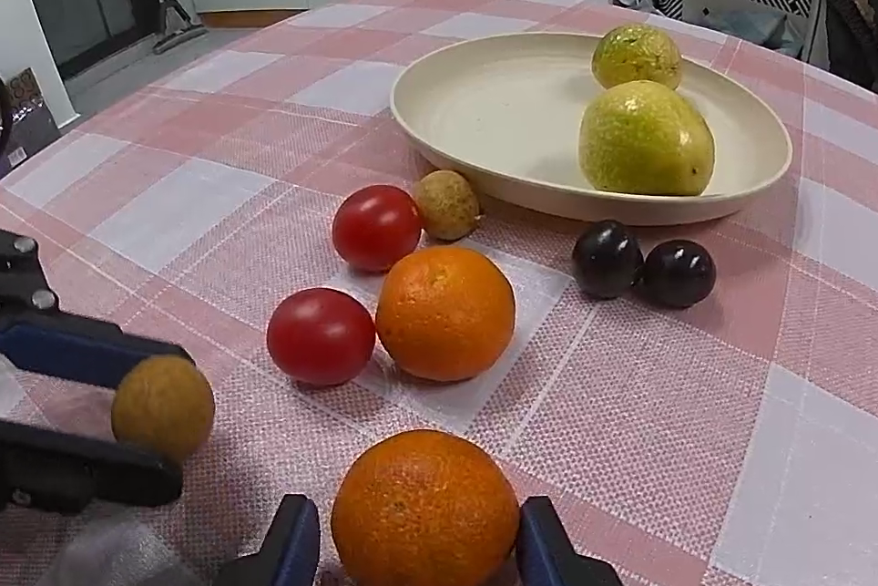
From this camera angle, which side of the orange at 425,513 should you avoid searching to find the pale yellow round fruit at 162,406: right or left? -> Right.
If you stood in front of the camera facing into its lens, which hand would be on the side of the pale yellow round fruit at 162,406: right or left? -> Right.
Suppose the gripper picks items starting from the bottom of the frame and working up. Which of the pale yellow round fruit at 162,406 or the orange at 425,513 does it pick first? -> The orange.
